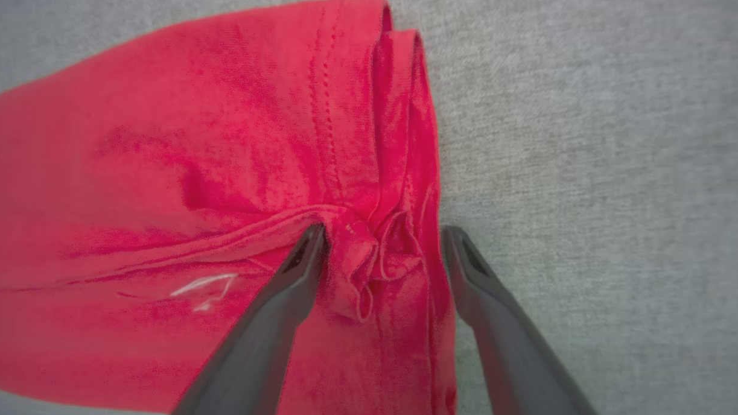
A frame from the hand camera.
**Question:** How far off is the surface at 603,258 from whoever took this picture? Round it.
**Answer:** around 9 centimetres

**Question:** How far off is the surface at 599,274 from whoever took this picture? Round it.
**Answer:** around 9 centimetres

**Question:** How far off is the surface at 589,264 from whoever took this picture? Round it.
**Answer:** around 9 centimetres

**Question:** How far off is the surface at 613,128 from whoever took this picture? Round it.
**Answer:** around 8 centimetres

